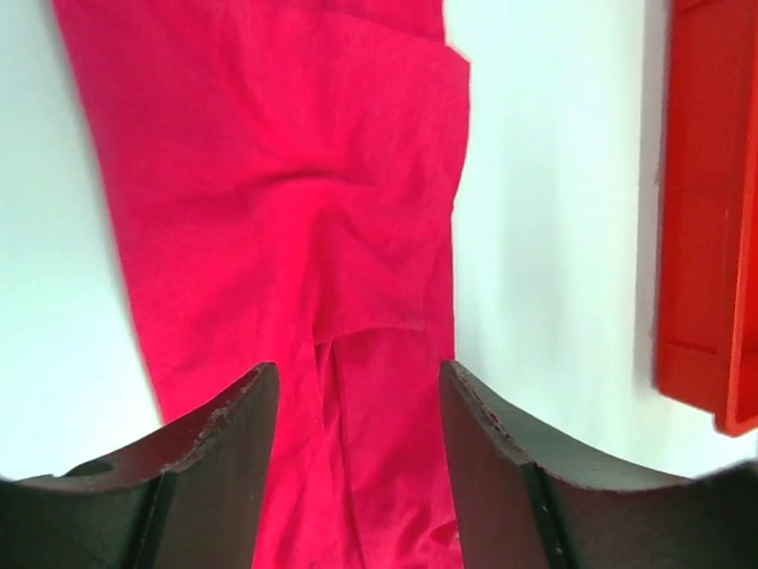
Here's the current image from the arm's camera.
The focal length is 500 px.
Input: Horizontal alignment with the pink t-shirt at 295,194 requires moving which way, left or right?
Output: left
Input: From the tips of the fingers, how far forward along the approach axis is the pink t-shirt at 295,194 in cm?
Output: 15.5 centimeters
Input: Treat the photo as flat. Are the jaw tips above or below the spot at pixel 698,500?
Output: above
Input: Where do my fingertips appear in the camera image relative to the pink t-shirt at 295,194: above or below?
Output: below
